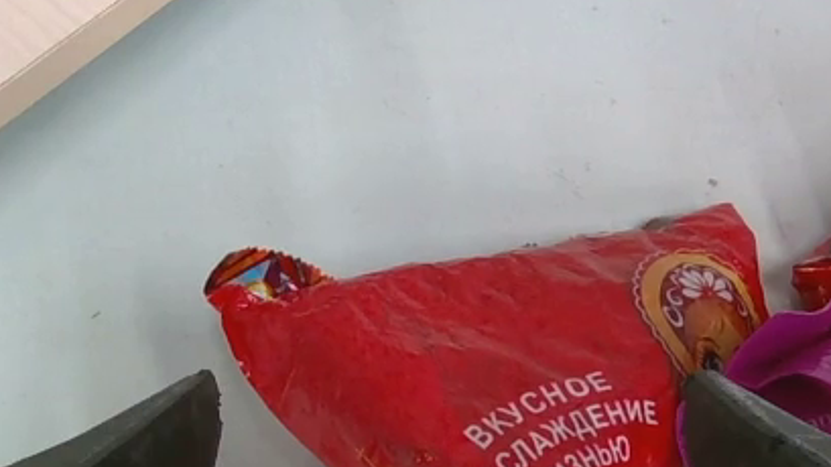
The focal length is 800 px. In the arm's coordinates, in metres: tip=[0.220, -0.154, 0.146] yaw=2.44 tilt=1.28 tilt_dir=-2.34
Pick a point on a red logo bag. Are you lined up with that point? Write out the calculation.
Red logo bag: at (488, 396)
Spot straight below the gripper: (417, 438)
Offset right in the picture: about 0.019 m
Offset up in the picture: about 0.013 m
Picture right, in the arm's axes = (cos(yaw), sin(yaw)) = (cos(2.44), sin(2.44)) = (-0.764, 0.645)
Picture up, in the arm's axes = (-sin(yaw), cos(yaw)) = (-0.645, -0.764)
Move = offset right * picture right + offset up * picture up = 0.019 * (-0.764, 0.645) + 0.013 * (-0.645, -0.764) = (-0.023, 0.002) m
New position = tip + move = (0.220, -0.154) + (-0.023, 0.002) = (0.197, -0.152) m
Length of the move = sqrt((-0.023)^2 + 0.002^2) = 0.023 m
Lined up (within 0.02 m)? 0.023 >= 0.02, so no
